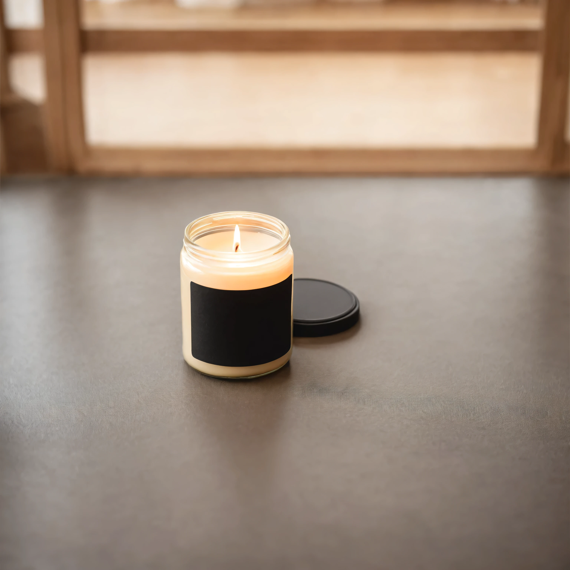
* **measured depth of the clear glass jar rim:** 75cm
* **camera depth of the black metal lid at x=322, y=308:** 80cm
* **the candle in glass jar z-depth:** 68cm
* **the blank black label at x=241, y=324 camera range:** 69cm
* **the spot at x=327, y=427 depth value:** 68cm
* **the blank black label at x=241, y=324 distance from the candle in glass jar at x=237, y=294:** 2cm
* **farther from lens, the spot at x=241, y=384 or the spot at x=481, y=307:** the spot at x=481, y=307
